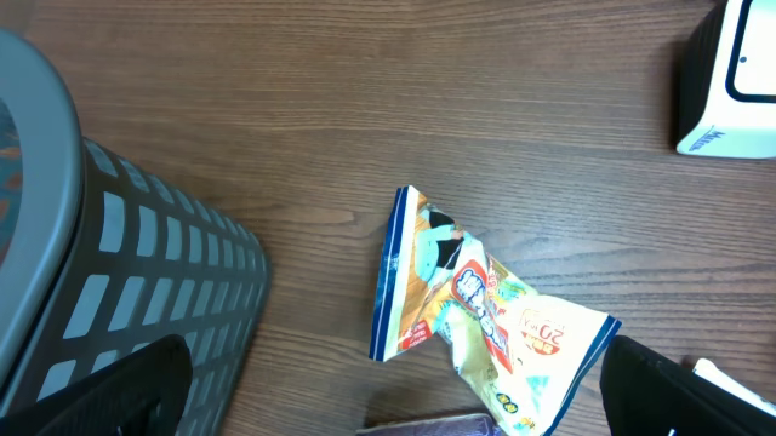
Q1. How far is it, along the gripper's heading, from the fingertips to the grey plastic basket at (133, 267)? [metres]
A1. approx. 0.084 meters

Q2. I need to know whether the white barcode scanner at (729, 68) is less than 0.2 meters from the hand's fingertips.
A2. no

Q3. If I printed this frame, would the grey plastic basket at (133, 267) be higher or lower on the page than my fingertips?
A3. higher

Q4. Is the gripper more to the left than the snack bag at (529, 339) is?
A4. yes

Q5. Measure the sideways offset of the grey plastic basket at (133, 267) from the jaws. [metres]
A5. left by 0.120 meters

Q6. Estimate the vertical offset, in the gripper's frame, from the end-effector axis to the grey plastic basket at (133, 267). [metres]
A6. down by 0.029 meters

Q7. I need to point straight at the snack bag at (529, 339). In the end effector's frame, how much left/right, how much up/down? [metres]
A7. right by 0.112 meters; down by 0.154 meters

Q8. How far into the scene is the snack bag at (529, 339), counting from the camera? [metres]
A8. approx. 0.316 meters

